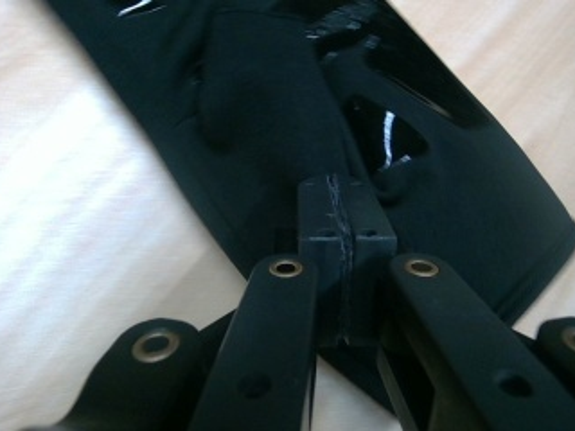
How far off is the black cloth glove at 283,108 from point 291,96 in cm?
0.5 centimetres.
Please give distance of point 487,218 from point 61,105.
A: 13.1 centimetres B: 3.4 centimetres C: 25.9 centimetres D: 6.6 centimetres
A: 13.1 centimetres
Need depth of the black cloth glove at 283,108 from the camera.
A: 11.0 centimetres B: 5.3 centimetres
A: 11.0 centimetres
